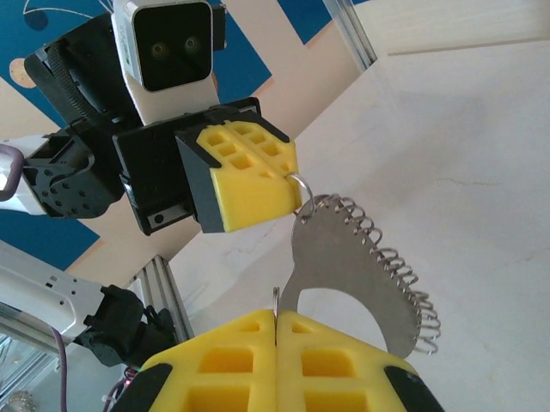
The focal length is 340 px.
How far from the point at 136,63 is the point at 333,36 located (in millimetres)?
778

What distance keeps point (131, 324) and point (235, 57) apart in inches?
22.85

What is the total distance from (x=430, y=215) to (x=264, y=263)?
0.262m

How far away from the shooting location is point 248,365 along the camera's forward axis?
0.072m

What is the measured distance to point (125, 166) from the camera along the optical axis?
0.182 m

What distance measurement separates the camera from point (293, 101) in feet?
2.751

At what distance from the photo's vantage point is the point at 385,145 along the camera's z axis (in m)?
0.572

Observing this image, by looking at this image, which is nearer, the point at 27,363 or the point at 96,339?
the point at 96,339

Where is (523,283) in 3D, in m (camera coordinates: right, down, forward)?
(0.231, 0.072, 0.309)

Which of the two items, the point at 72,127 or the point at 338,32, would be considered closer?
the point at 72,127

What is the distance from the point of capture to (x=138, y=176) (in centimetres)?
18.8

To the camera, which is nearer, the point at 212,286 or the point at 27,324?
the point at 212,286

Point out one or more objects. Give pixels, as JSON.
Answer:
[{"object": "keyring", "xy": [344, 257]}, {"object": "small ring", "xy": [275, 297]}]

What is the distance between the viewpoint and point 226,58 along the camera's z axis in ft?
2.426

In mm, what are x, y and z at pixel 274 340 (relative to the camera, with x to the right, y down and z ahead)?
(0, 29, 73)

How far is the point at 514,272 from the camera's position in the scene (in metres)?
0.320

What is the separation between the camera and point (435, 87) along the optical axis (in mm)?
601

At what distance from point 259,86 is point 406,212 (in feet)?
1.623
